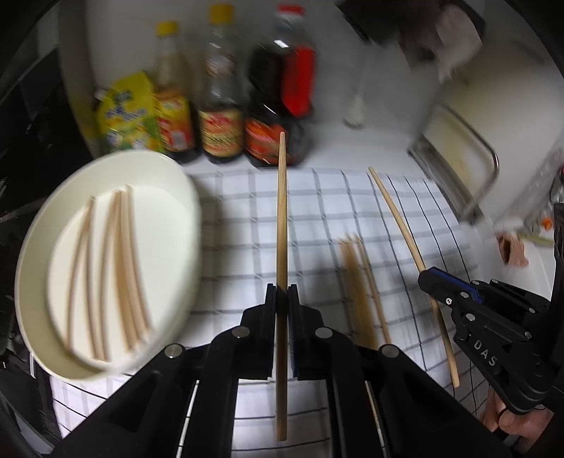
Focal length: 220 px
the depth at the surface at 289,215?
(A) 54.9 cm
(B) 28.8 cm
(B) 28.8 cm

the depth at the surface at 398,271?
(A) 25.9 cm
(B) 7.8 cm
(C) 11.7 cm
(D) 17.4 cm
(A) 25.9 cm

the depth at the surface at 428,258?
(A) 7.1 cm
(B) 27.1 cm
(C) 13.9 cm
(B) 27.1 cm

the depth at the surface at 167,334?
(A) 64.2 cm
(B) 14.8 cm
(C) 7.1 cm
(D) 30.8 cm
(B) 14.8 cm

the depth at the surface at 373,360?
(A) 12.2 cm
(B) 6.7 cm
(B) 6.7 cm

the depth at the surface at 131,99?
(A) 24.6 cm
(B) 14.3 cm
(A) 24.6 cm

